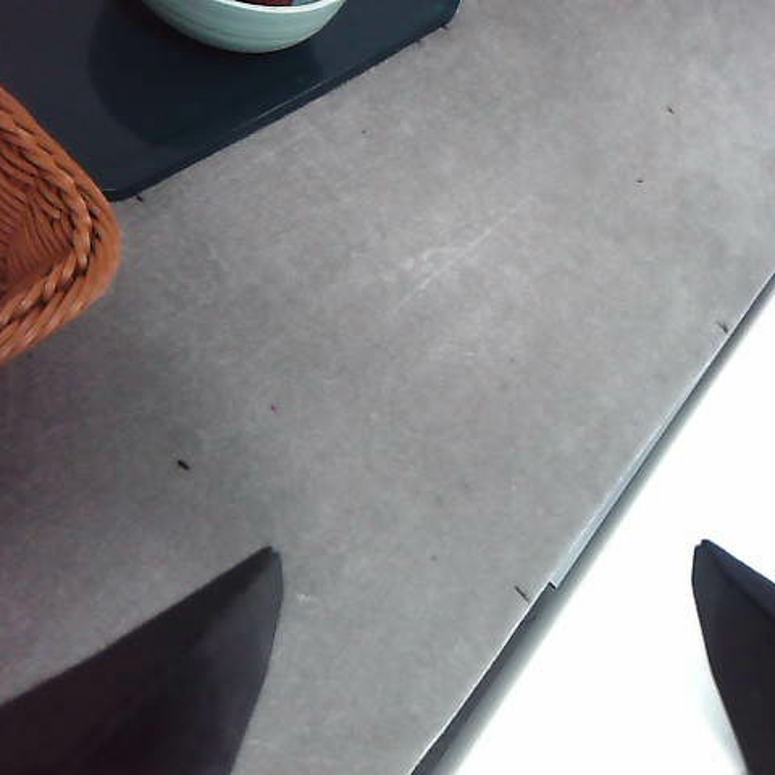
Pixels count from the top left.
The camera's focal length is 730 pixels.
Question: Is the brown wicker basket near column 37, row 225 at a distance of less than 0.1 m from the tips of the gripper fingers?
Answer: no

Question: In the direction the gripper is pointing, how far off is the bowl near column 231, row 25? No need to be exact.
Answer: 0.25 m

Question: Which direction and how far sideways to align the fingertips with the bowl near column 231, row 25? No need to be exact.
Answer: left: 0.11 m

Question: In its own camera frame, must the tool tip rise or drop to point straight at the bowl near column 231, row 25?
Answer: up

